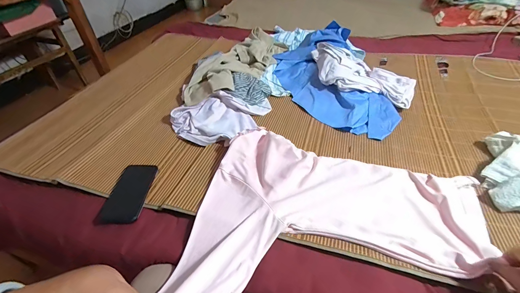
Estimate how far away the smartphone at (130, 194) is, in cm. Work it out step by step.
Opposite edges: (143, 165), (114, 224)
Actual size across the line of sight ≈ 15.5 cm
Size in pixels = √((143 − 114)² + (224 − 165)²) = 66 px
Focal length ≈ 260 px
Depth = focal length × actual size / size in pixels = 260 × 15.5 / 66 = 61.1 cm
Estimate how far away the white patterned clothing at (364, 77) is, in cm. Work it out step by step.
Opposite edges: (312, 57), (414, 94)
Actual size across the line of sight ≈ 39.5 cm
Size in pixels = √((414 − 312)² + (94 − 57)²) = 109 px
Depth = focal length × actual size / size in pixels = 260 × 39.5 / 109 = 94.2 cm
